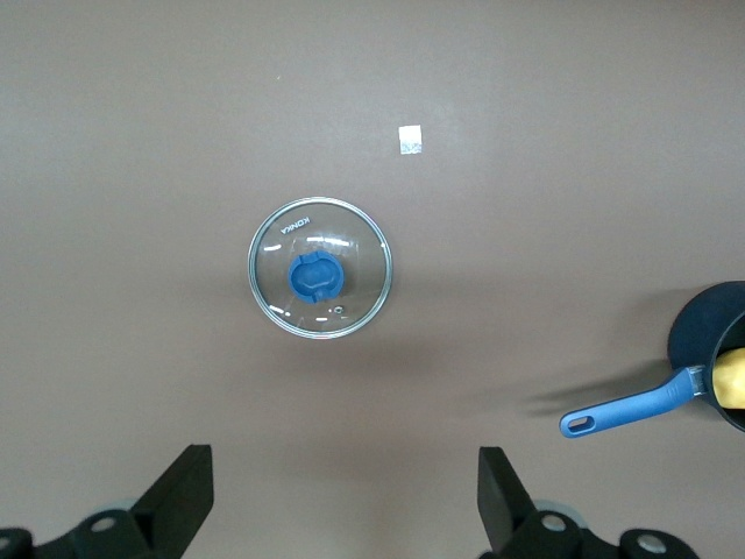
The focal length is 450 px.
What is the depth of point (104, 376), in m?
0.571
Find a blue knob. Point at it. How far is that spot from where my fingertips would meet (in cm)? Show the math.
Where the fingertips would meet: pixel (347, 455), depth ≈ 16.4 cm
Blue knob: pixel (317, 273), depth ≈ 49.3 cm
Ahead = object depth - fingertip depth = 49.3 - 16.4 = 32.9 cm
Right of the fingertips ≈ -5.4 cm
Down from the fingertips ≈ -7.5 cm
Straight-line distance = √(ahead² + right² + down²) = √(32.9² + (-5.4)² + (-7.5)²) = 34.2 cm
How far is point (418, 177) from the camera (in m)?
0.524
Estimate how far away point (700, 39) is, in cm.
49.6
